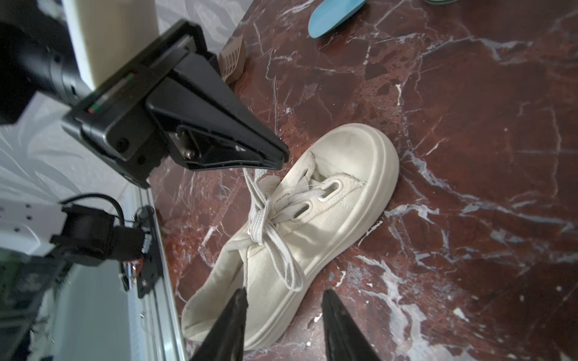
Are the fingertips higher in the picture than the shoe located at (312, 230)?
No.
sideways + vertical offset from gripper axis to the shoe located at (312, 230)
The in-plane displacement from the gripper axis to the shoe located at (312, 230) amounts to 2.8 cm to the right and 2.5 cm down.
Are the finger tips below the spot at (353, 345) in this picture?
No.
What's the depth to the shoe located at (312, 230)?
The shoe located at (312, 230) has a depth from the camera of 17.3 cm.
